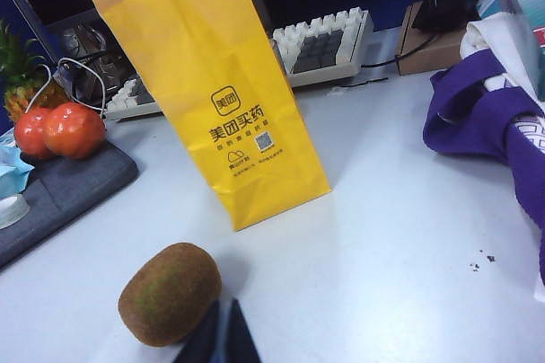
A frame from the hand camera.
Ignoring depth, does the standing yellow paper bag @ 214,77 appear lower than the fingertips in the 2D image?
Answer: Nope
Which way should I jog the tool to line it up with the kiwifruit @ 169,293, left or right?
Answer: left
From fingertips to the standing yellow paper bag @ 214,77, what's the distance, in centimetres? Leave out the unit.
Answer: 22.2
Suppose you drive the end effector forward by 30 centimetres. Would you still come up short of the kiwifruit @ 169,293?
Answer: Nope
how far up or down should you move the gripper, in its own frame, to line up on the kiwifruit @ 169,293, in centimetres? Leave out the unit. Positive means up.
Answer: -13.7
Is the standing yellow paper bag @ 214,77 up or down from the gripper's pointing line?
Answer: down
